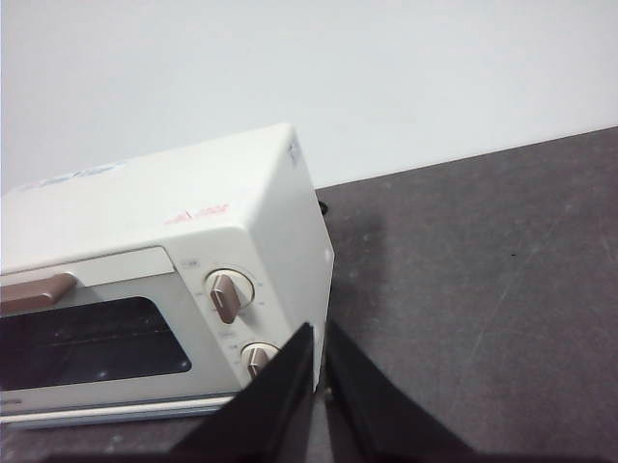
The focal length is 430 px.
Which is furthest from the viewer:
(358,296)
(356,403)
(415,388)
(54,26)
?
(54,26)

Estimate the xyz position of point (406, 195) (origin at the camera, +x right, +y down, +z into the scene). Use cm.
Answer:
(14.2, -5.6, 69.3)

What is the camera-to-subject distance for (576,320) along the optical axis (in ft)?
1.32

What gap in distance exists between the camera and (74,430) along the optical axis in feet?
1.47

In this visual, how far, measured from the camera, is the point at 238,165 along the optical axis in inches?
15.07

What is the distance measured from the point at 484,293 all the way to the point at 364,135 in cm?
37.3

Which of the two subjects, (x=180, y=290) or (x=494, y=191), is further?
(x=494, y=191)

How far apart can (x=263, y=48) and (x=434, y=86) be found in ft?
0.90

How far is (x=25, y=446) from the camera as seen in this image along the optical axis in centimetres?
44.5

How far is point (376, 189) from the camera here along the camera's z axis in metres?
0.74

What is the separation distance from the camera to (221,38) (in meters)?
0.68

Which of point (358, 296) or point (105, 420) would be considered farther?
point (358, 296)

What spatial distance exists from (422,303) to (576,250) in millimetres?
181

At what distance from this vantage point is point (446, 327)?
0.44 metres

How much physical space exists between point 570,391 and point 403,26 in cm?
52.6

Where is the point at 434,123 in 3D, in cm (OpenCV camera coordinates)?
(19.3, -17.6, 71.9)

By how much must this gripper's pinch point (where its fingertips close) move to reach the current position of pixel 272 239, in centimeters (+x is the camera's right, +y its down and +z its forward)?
(-3.4, -2.3, 20.2)

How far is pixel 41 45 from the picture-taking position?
704 mm

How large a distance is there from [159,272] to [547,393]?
31.6cm

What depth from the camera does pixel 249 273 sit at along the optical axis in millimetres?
306

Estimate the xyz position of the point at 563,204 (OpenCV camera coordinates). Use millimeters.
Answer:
(315, -32, 559)

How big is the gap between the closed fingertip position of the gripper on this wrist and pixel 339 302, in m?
0.39

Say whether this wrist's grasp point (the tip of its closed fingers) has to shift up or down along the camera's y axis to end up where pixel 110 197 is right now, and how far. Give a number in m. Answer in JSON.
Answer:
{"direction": "up", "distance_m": 0.060}

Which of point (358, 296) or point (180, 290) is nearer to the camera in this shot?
point (180, 290)

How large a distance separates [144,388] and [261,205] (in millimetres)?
214

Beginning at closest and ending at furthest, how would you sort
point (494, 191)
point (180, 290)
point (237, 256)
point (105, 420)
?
point (237, 256), point (180, 290), point (105, 420), point (494, 191)

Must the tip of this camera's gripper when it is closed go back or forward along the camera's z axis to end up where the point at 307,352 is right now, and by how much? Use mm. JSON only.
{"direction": "back", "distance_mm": 23}
